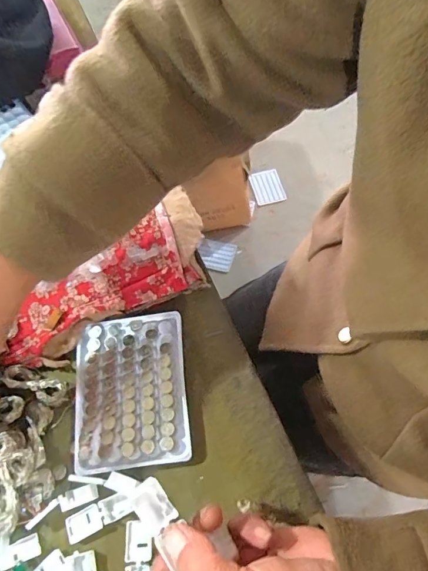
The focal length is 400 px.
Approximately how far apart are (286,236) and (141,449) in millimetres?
994

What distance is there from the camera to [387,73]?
0.202 meters

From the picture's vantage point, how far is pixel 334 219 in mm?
441

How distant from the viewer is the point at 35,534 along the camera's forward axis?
0.975 feet

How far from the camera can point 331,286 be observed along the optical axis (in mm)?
396

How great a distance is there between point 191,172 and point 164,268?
0.110 m

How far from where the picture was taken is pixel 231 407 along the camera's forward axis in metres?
0.324

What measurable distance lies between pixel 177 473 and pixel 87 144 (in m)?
0.245

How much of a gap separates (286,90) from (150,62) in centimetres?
8.5

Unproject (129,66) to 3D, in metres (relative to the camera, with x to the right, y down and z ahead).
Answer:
(-0.048, -0.125, 0.256)

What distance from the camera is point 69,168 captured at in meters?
0.245

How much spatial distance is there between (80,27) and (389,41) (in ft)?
1.695

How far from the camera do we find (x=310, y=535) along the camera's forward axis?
223mm

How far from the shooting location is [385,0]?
0.190 metres

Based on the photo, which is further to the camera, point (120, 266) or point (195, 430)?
point (120, 266)

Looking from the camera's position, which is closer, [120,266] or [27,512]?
[27,512]

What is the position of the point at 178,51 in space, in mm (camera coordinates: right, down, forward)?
(-19, -137, 260)

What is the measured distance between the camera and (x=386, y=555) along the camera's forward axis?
19.9cm

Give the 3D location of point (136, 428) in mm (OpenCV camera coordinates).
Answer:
(-61, 120, 316)

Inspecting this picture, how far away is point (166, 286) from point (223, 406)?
121mm
